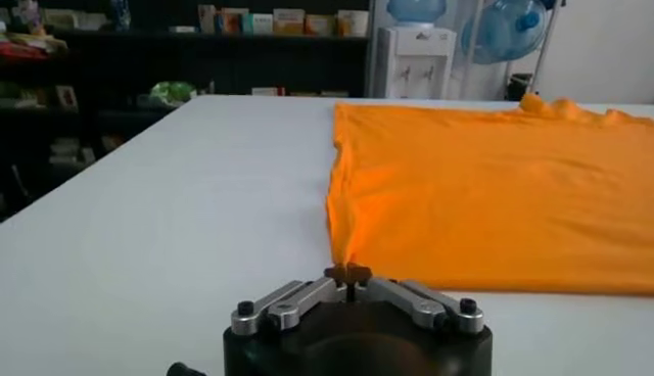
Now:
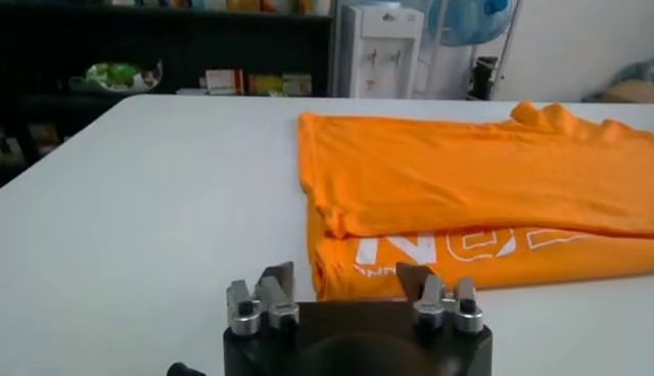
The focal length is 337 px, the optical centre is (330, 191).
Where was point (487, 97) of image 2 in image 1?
hidden
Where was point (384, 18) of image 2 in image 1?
[418, 38]
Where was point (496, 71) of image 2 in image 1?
[530, 86]
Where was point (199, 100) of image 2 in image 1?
[250, 99]
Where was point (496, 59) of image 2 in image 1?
[530, 75]
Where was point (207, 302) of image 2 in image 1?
[262, 216]
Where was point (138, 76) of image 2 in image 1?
[194, 92]
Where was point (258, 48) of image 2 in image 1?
[299, 68]
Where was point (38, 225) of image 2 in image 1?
[140, 172]
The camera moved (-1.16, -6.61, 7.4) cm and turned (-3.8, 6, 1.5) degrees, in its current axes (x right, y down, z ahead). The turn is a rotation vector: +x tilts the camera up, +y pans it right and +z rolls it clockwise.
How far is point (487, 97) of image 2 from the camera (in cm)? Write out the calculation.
Match in image 1: hidden, so can't triangulate
Depth: about 171.2 cm
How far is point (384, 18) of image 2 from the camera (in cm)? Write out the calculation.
Match in image 1: (418, 38)
Lens distortion: small
With the camera's turn undone = (418, 38) rotated by (3.8, -6, -1.5) degrees = (379, 12)
Shift in y = 12 - 18 = -6 px, too small to triangulate
Depth: about 134.5 cm
